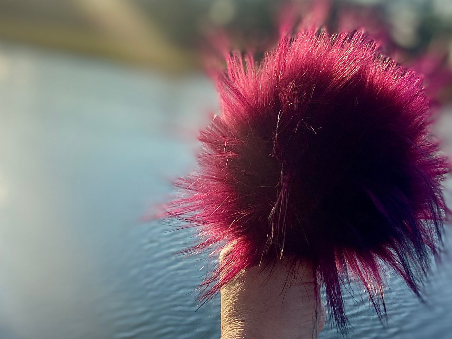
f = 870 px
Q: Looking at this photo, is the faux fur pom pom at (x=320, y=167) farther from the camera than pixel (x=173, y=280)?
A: no
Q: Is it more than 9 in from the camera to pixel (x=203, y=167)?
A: yes
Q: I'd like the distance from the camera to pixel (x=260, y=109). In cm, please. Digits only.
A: 45.4
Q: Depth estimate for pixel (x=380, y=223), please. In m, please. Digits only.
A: 0.433
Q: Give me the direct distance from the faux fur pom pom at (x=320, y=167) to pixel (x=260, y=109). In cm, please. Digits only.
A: 4.7
